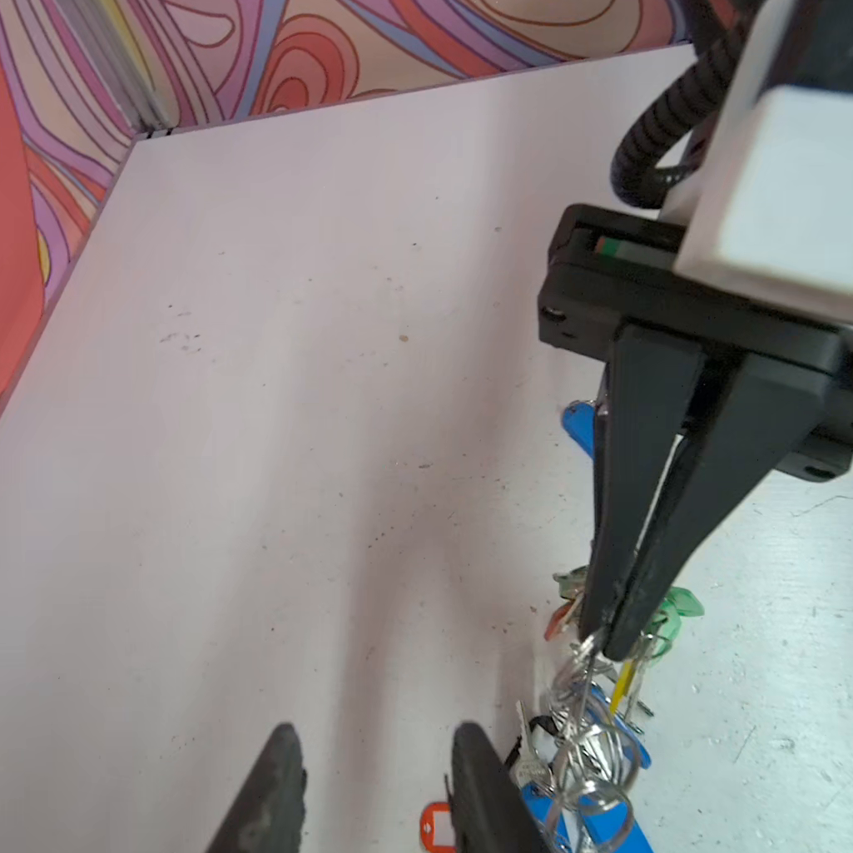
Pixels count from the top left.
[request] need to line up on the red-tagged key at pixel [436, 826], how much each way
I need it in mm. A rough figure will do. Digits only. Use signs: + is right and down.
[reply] [+33, +209]
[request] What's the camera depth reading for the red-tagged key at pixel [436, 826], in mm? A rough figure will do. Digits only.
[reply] 290
